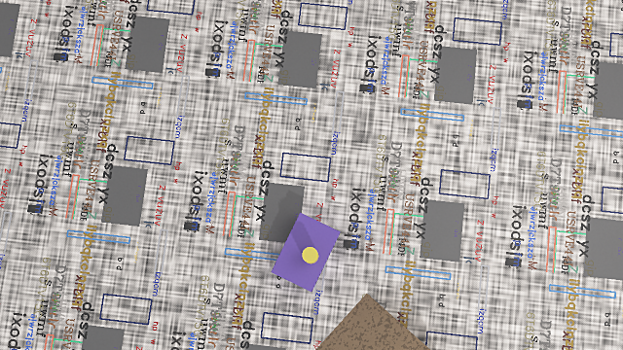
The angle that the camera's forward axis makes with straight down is 9 degrees.
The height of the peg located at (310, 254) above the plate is 34 mm.
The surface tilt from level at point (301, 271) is 0 degrees.
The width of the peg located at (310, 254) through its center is 16 mm.
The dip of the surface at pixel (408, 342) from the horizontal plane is 45 degrees.
